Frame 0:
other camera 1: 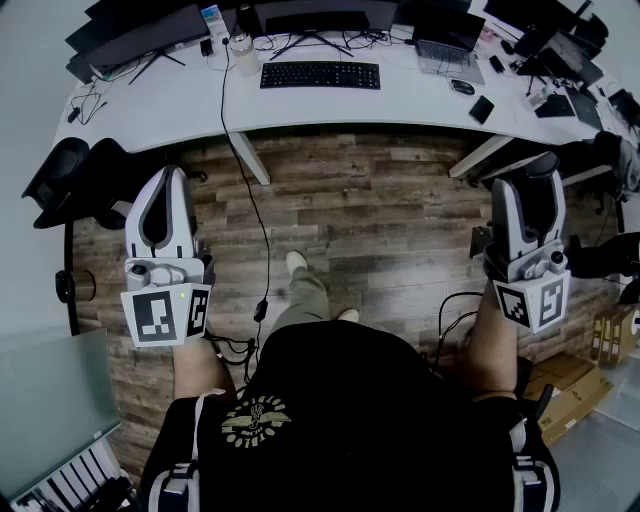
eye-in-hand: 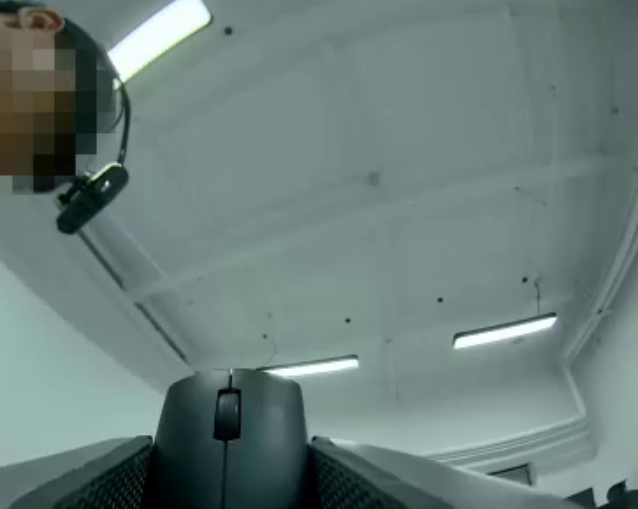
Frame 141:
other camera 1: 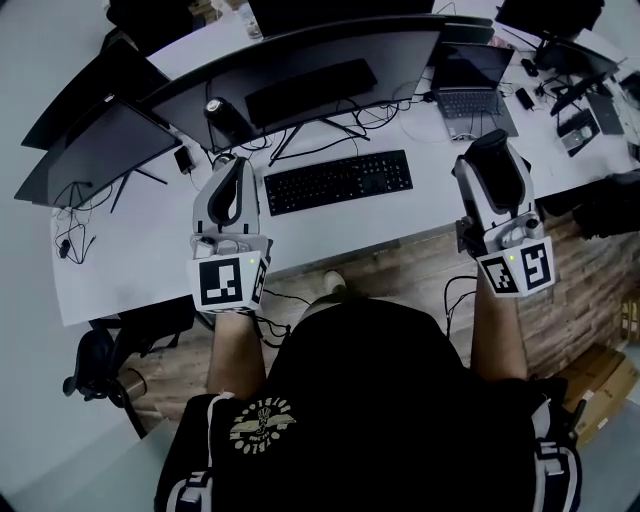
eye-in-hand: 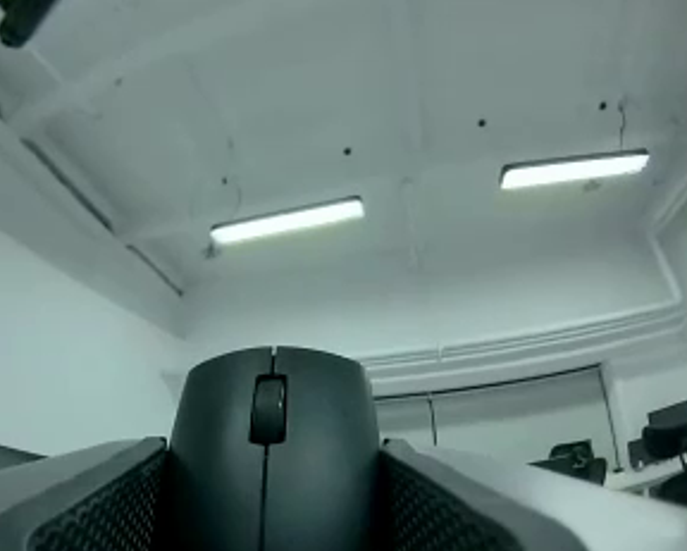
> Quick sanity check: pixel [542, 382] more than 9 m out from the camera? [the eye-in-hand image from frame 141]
No
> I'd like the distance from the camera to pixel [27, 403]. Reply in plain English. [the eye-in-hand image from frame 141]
The range from the camera to pixel [27, 403] is 1.79 m.
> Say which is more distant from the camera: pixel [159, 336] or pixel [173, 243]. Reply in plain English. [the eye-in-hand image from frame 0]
In terms of distance to the camera, between pixel [159, 336] and pixel [173, 243] the larger belongs to pixel [159, 336].
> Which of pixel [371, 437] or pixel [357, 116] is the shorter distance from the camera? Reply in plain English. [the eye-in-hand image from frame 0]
Out of pixel [371, 437] and pixel [357, 116], closest to the camera is pixel [357, 116].
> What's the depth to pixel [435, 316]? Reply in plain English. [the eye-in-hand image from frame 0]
Pixel [435, 316] has a depth from the camera of 3.31 m.
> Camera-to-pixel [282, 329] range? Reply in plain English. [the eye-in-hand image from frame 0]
Pixel [282, 329] is at a depth of 3.32 m.
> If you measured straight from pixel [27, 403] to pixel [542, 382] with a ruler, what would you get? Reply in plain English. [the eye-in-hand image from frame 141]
Between pixel [27, 403] and pixel [542, 382], the distance is 4.57 m.
